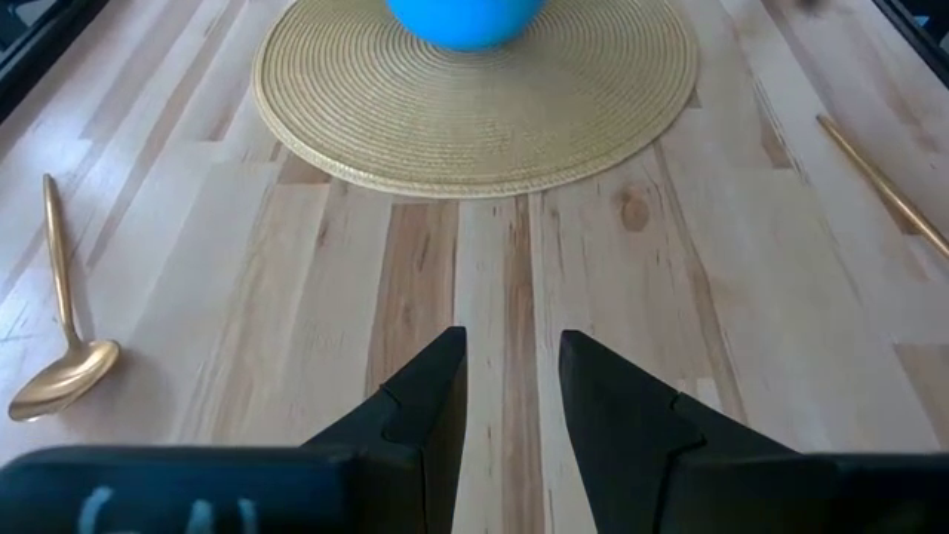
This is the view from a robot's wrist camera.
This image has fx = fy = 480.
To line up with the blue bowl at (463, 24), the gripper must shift left.
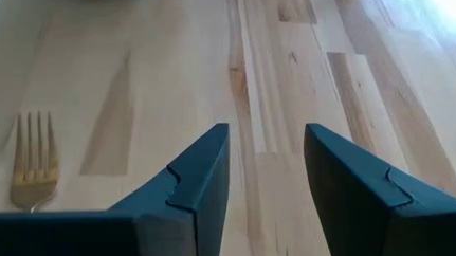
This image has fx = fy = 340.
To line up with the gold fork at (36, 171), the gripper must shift left.
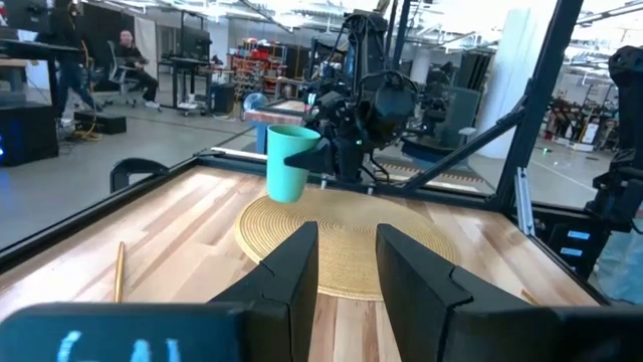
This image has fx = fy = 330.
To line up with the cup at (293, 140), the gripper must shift left.
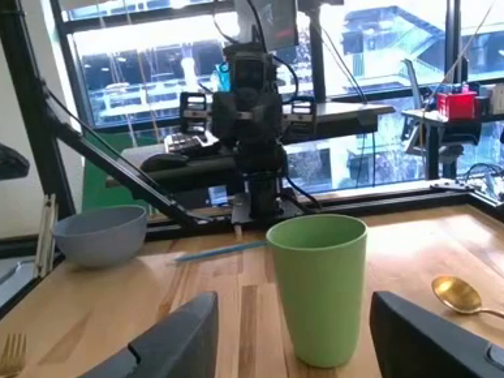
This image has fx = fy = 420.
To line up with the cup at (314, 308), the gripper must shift right.
